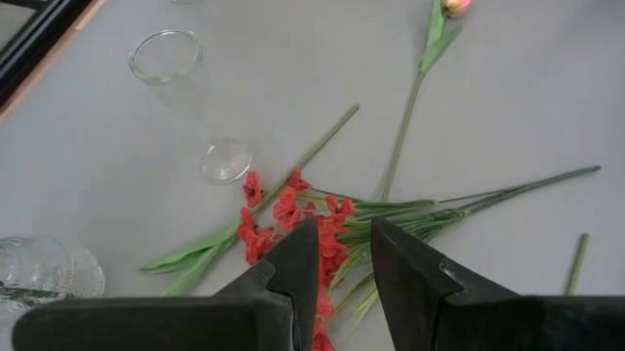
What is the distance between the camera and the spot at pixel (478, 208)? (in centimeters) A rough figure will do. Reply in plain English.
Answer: The distance from the camera to the spot at pixel (478, 208) is 30 centimeters.
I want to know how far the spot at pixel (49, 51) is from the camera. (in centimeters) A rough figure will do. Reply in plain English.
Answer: The range from the camera to the spot at pixel (49, 51) is 40 centimeters.
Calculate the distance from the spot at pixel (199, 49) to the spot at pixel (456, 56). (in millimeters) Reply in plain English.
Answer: The segment joining the spot at pixel (199, 49) and the spot at pixel (456, 56) has a length of 312 millimeters.
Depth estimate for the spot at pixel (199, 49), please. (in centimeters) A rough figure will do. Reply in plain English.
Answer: The range from the camera to the spot at pixel (199, 49) is 20 centimeters.
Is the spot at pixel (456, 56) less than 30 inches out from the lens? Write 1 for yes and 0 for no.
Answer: 1
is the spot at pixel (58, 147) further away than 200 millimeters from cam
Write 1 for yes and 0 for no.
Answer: 1
